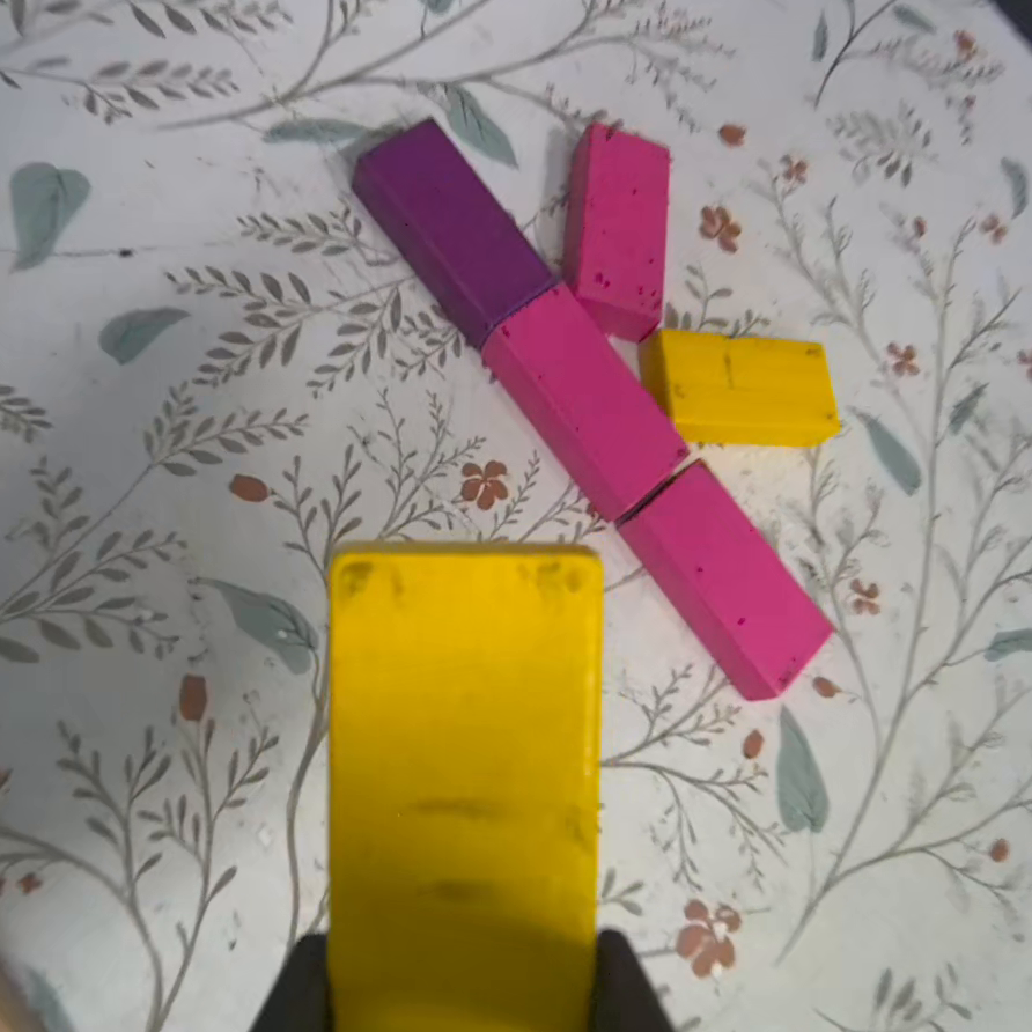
Q: If the yellow block at (465, 628) gets picked up only if it is not farther from the camera than the purple block at (465, 248), does the yellow block at (465, 628) get picked up?
A: yes
Q: If the yellow block at (465, 628) and the purple block at (465, 248) swapped places, would the yellow block at (465, 628) end up closer to the camera than it is now?
A: no
